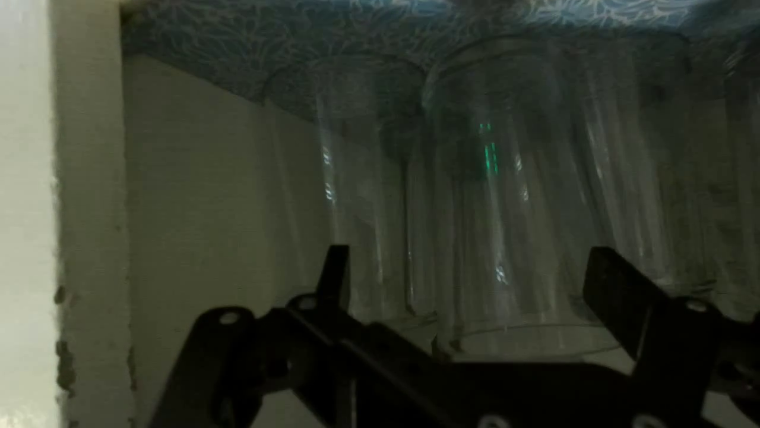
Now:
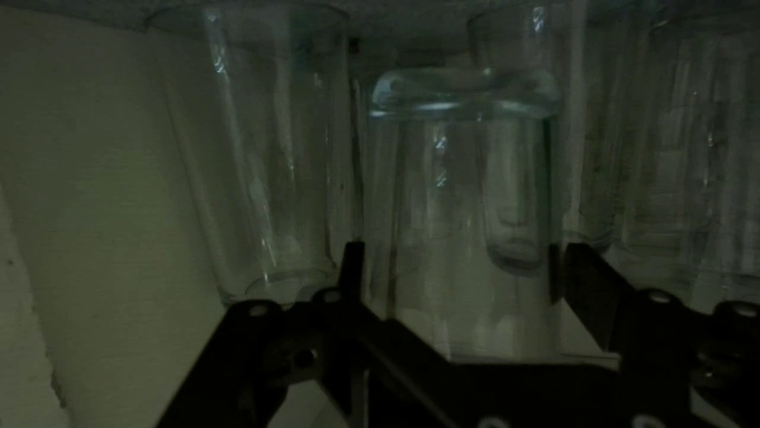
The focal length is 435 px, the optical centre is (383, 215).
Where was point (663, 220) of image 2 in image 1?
out of view
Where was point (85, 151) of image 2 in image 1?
[194, 179]
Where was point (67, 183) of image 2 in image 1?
[175, 200]
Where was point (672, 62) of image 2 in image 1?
out of view
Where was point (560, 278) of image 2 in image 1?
moved
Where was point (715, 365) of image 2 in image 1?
on the gripper
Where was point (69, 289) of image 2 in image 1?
[159, 296]
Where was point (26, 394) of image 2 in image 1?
[103, 361]
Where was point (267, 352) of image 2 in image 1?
on the gripper
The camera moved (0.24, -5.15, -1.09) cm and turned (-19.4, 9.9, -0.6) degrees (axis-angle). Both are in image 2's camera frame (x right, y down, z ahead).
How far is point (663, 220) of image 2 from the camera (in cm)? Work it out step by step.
Same point in image 1: out of view, so can't triangulate
Estimated depth ≈ 30.3 cm
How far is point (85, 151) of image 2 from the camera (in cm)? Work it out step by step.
Same point in image 1: (194, 179)
Lens distortion: small
With the camera's turn undone = (194, 179) rotated by (19.4, -9.9, 0.6) degrees = (72, 4)
Shift in y = 4 - 151 = -147 px
Pixels from centre = 4 - 215 = -211 px
Depth = (focal length × move down - pixels from centre × move ahead) / shift = (435 × (-5.15) - (-211) × (-1.09)) / (-147) = (-2240.25 - 229.99) / (-147) = -2470.24 / (-147) = 16.8 cm
